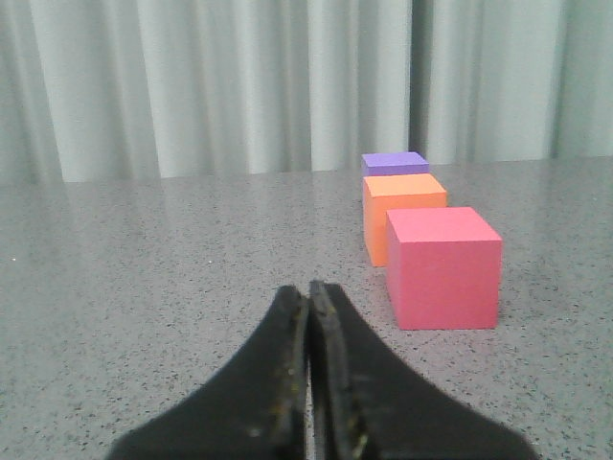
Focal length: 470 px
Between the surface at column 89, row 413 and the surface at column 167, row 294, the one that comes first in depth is the surface at column 89, row 413.
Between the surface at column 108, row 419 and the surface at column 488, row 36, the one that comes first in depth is the surface at column 108, row 419.
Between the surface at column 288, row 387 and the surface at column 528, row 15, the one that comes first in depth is the surface at column 288, row 387.
